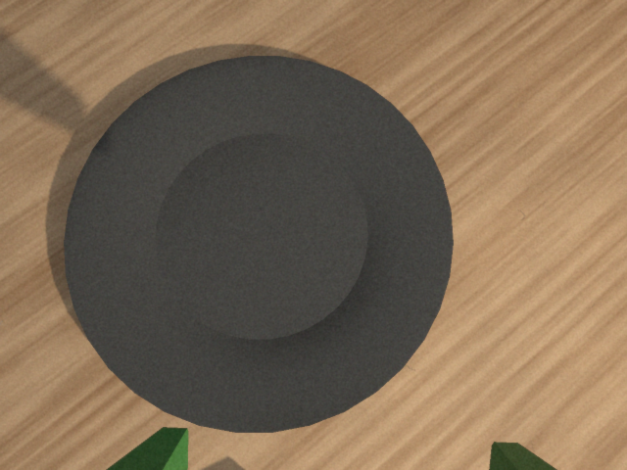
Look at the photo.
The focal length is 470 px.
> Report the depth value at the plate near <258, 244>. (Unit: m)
0.261m.
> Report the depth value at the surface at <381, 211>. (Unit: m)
0.263m.
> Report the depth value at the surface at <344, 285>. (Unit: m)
0.256m.
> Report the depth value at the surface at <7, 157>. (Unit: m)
0.275m.
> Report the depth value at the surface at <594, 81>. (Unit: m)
0.292m.
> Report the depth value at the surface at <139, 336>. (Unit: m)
0.241m.
